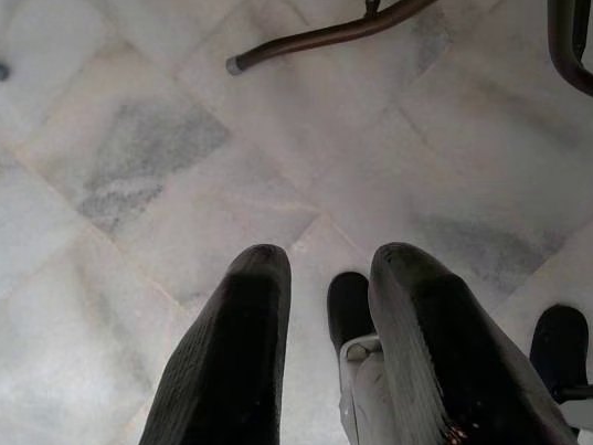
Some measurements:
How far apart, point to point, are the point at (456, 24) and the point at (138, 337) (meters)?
around 0.665 m
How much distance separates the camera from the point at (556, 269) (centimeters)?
around 63.3 cm
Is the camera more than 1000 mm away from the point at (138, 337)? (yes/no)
no
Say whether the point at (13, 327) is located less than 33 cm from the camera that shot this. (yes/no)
no
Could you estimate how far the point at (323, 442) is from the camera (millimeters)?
around 633 mm
